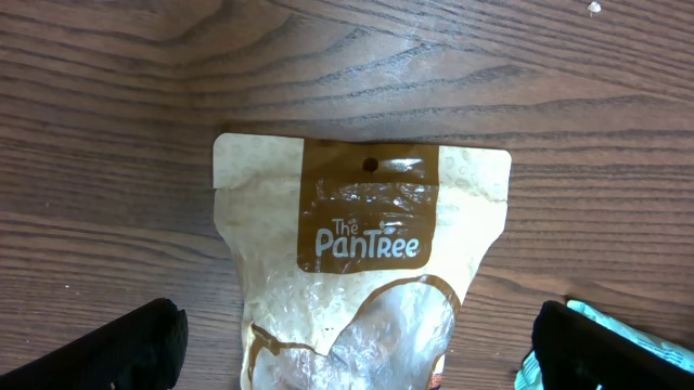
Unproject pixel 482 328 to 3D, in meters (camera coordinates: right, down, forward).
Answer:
(0.092, 0.092, 0.242)

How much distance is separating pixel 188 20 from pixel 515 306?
25.6 centimetres

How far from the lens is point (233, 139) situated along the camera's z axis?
17.2cm

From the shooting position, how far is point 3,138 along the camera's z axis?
0.559 ft

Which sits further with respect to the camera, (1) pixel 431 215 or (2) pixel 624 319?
(2) pixel 624 319

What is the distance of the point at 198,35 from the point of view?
0.164 m

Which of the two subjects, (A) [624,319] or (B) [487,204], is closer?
(B) [487,204]

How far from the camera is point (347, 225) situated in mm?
173

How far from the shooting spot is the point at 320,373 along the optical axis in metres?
0.195

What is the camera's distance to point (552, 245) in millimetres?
224

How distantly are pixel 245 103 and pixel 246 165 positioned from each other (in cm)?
3.1

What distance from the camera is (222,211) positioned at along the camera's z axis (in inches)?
6.91

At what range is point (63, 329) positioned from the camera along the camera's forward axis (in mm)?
210

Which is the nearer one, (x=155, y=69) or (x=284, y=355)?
(x=155, y=69)

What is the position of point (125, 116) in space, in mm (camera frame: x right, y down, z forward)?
(-110, -39, 172)

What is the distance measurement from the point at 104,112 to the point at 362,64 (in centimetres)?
12.9

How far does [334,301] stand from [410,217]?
0.189ft
